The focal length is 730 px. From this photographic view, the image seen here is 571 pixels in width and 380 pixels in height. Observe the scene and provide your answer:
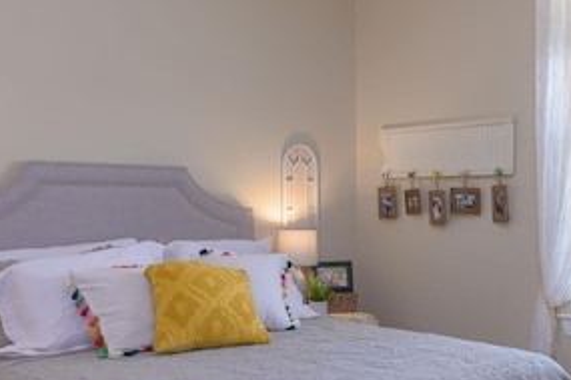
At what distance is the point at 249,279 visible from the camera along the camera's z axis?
3.12m

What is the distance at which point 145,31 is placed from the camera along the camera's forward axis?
378cm

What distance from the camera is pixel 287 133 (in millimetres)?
4290

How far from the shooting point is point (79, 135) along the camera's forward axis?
3.59m

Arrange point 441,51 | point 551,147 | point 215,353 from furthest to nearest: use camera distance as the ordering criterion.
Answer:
point 441,51
point 551,147
point 215,353

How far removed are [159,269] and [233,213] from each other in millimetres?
1097

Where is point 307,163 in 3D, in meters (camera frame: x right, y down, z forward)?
(0.14, -0.16, 4.37)

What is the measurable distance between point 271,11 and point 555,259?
2110 mm

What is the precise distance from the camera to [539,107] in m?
3.36

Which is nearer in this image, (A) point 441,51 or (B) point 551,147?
(B) point 551,147

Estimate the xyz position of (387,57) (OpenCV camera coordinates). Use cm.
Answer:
(62, -79, 438)

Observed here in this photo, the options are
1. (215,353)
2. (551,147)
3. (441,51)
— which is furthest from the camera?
(441,51)

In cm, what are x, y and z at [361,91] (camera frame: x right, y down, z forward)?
(48, -62, 457)

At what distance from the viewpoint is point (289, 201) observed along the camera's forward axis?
429 centimetres

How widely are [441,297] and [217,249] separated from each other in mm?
1275

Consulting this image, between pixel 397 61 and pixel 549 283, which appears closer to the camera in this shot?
pixel 549 283

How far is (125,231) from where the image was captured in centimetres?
361

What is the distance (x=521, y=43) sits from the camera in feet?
11.6

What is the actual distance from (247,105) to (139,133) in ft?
2.17

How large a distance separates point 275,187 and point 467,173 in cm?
111

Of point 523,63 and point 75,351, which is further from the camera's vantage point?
point 523,63

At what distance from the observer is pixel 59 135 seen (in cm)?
353

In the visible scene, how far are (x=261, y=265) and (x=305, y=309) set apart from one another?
1.58ft
